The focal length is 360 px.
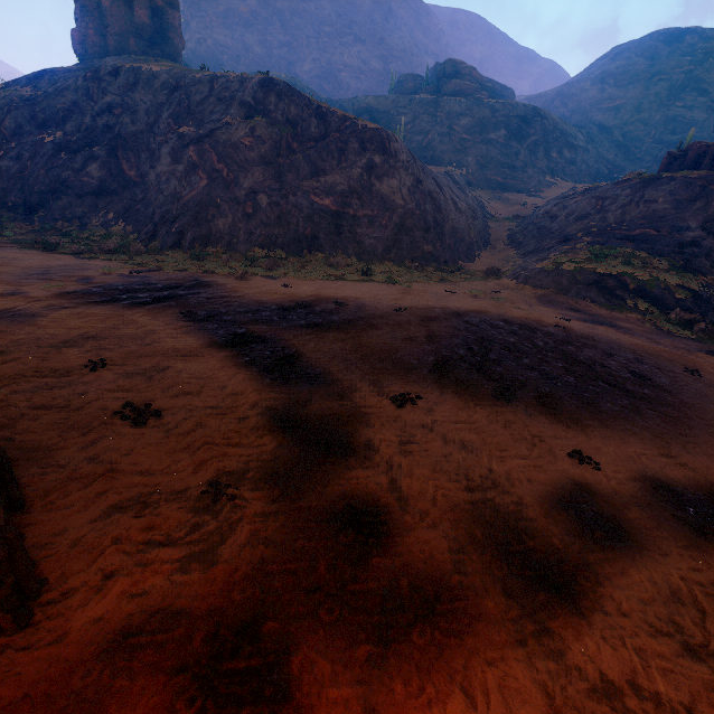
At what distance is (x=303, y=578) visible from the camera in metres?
4.19

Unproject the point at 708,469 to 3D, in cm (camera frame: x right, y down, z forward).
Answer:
(672, 215, 682)

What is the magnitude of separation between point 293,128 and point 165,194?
11.4 metres

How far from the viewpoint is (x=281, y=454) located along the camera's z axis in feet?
20.0

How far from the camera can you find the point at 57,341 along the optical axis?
30.9 ft

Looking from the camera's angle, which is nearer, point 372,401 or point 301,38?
point 372,401

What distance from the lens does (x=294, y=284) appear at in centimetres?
1772

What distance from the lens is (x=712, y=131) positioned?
5353cm

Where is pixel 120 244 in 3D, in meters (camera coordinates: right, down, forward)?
(-14.30, -6.80, 21.67)

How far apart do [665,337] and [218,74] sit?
4037cm

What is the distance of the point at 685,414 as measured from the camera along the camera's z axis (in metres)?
8.81

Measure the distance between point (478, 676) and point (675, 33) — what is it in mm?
101264

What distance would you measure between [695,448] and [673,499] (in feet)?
8.12

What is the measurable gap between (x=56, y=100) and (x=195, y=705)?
45302mm

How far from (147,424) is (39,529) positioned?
230 cm

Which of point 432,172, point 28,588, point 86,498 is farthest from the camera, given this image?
point 432,172

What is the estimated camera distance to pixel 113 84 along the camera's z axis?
31.5m

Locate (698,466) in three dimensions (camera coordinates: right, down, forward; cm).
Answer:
(657, 210, 687)

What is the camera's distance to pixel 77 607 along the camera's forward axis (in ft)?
12.1

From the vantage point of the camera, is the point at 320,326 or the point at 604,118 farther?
the point at 604,118

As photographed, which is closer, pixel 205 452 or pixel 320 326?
pixel 205 452

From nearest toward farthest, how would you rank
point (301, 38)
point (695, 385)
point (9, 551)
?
point (9, 551), point (695, 385), point (301, 38)

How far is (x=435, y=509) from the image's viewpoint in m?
5.29
